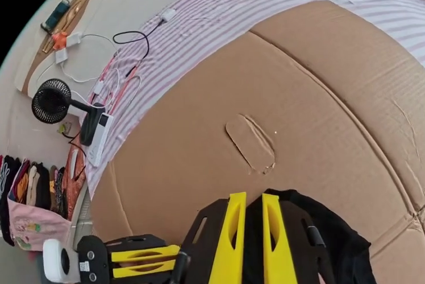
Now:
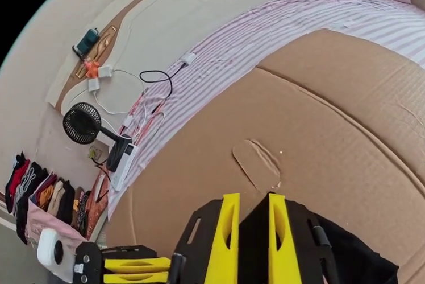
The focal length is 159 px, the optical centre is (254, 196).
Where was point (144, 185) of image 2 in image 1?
[126, 159]
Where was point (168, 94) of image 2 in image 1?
[144, 55]
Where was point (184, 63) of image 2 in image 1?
[163, 20]
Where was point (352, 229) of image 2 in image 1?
[335, 210]
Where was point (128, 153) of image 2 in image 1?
[103, 124]
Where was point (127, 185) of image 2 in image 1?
[106, 159]
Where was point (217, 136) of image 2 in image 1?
[206, 108]
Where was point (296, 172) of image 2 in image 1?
[289, 154]
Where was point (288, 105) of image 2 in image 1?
[284, 82]
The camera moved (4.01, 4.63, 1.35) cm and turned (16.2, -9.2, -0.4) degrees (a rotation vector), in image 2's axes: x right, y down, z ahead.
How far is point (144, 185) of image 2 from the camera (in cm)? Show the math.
In image 1: (126, 159)
Lens distortion: too large to triangulate
Estimated depth: about 47.3 cm
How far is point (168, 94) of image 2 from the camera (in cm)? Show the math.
In image 1: (144, 55)
Lens distortion: too large to triangulate
Estimated depth: about 62.5 cm
